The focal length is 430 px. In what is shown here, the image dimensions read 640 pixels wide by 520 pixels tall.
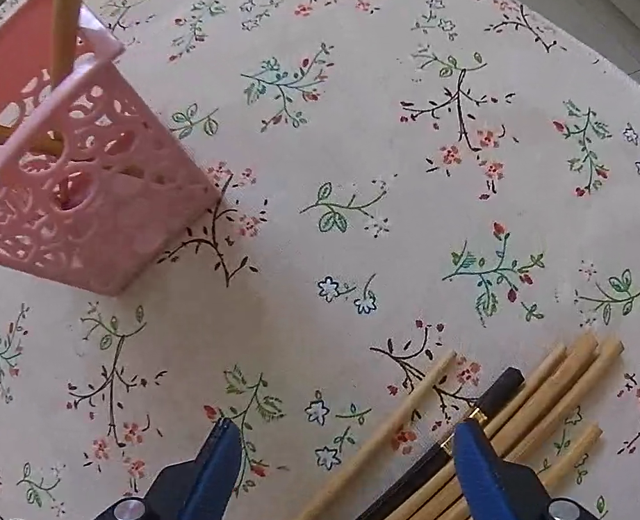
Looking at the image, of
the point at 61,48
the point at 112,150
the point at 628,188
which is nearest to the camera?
the point at 61,48

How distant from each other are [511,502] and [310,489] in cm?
9.6

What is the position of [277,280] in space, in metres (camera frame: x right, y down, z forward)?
(-0.017, 0.008, 0.170)

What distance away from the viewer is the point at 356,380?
157 mm

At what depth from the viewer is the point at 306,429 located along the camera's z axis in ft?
0.505

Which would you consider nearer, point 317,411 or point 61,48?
point 61,48

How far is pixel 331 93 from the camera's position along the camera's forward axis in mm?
191

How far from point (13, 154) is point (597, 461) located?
0.227 m

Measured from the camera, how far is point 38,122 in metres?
0.084

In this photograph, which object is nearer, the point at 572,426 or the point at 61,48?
the point at 61,48

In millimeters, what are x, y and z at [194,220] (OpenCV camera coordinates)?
(-54, -18, 180)

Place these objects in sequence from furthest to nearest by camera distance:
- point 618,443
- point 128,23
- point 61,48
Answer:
1. point 128,23
2. point 618,443
3. point 61,48

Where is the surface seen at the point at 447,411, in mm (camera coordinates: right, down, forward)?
(48, 57, 150)

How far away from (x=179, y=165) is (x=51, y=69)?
59 mm

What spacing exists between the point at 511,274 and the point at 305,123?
0.110 meters

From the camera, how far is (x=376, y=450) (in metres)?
0.148

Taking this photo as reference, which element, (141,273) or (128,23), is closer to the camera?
(141,273)

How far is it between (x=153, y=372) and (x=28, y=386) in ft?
0.258

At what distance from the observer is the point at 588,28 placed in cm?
50.1

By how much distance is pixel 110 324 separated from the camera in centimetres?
17.5

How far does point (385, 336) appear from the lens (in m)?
0.160

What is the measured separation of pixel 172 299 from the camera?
6.84 inches

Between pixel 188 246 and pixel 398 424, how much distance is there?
113mm
